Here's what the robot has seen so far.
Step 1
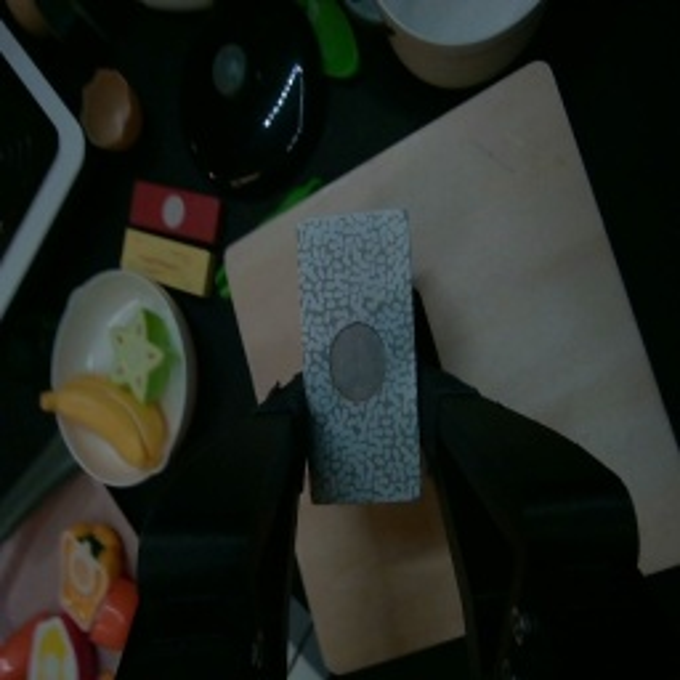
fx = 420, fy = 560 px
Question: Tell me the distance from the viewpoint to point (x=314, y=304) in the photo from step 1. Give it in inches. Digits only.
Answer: 4.5

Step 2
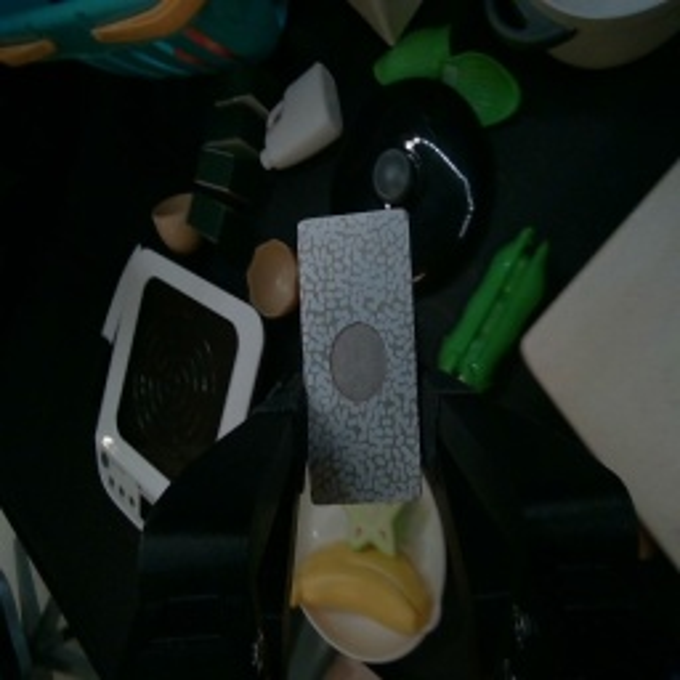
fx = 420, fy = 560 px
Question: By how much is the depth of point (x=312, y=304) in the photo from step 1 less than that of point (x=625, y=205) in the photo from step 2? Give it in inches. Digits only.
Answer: 4.6

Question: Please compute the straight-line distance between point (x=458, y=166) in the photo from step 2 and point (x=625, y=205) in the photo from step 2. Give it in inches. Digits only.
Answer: 3.7

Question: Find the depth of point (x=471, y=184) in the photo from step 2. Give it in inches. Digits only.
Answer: 10.2

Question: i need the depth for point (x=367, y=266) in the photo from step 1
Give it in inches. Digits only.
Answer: 4.4

